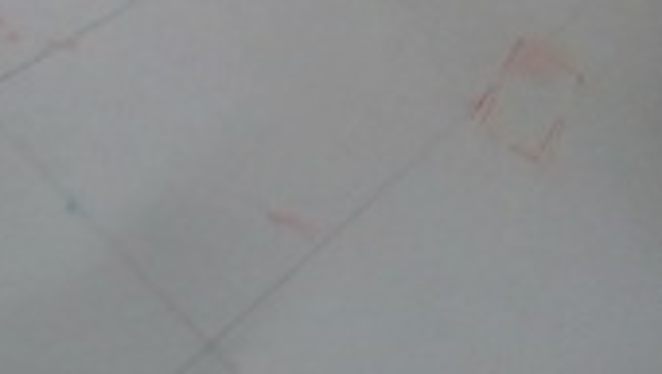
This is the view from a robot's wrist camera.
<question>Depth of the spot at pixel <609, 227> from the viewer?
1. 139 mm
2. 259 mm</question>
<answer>2. 259 mm</answer>
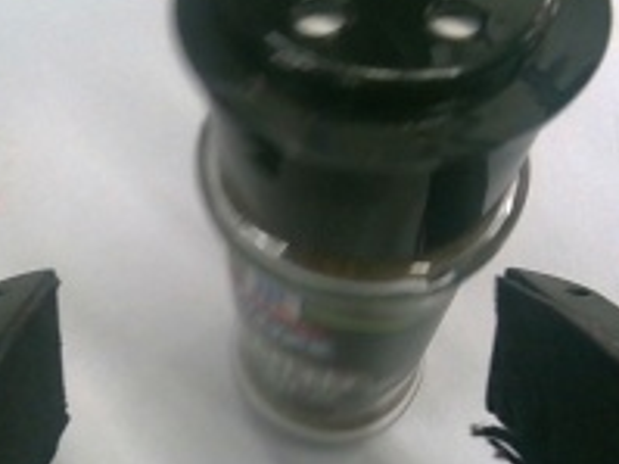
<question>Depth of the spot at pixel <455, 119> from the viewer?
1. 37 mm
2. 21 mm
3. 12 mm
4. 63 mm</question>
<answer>4. 63 mm</answer>
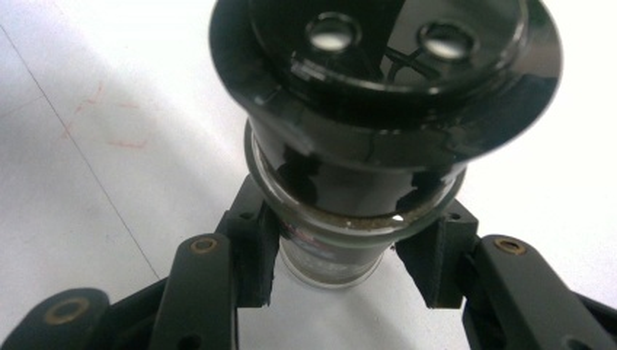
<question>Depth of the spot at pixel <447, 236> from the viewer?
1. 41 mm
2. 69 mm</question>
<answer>2. 69 mm</answer>
